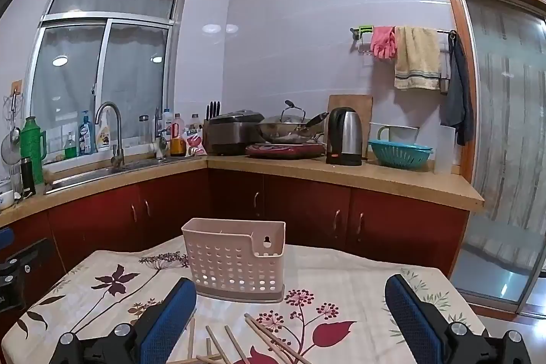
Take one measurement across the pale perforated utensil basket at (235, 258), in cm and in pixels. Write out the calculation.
True size ≈ 15.6 cm
Opposite edges: (231, 300), (234, 220)
Apparent size = √((234 − 231)² + (300 − 220)²) = 80 px
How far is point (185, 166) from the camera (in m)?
0.968
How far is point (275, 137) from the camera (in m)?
1.056
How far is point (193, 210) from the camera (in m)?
1.064
